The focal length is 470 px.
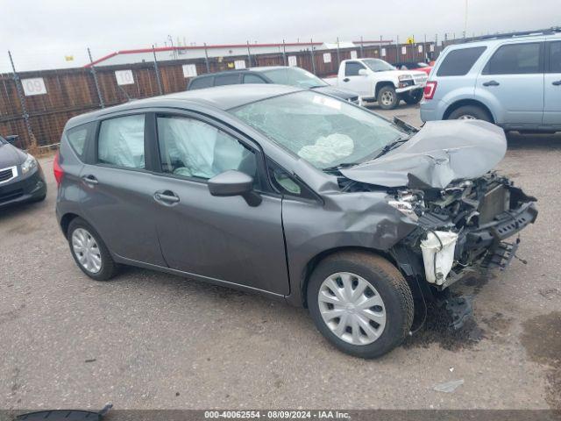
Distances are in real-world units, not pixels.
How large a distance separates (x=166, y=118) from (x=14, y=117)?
486 inches

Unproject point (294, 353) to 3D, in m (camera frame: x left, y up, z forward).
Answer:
(-0.09, -0.97, 3.20)

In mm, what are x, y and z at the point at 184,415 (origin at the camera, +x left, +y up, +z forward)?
(564, -1203, 2777)

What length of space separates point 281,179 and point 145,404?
65.1 inches

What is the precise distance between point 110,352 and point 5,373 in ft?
2.37

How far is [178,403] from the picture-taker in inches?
113

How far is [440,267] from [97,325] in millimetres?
2715

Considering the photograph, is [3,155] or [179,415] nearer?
[179,415]

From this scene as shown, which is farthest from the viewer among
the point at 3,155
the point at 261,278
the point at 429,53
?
the point at 429,53

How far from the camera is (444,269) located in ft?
9.28

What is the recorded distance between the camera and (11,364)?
3459 mm

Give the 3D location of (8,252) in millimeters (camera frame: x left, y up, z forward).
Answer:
(3373, -516, 5855)

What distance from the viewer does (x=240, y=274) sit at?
11.3 feet

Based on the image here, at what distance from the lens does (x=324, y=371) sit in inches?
118

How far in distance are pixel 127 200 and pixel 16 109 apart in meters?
12.2

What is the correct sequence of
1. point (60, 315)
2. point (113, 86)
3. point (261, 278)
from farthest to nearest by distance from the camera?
point (113, 86) > point (60, 315) > point (261, 278)

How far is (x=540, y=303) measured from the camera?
3.41 meters

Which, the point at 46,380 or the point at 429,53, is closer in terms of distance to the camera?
the point at 46,380

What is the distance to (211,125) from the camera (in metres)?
3.46

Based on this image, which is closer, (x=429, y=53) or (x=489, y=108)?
(x=489, y=108)

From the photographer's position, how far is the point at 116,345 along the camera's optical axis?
354 cm

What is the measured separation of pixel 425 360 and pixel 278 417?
39.3 inches

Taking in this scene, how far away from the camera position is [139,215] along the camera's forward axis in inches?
152
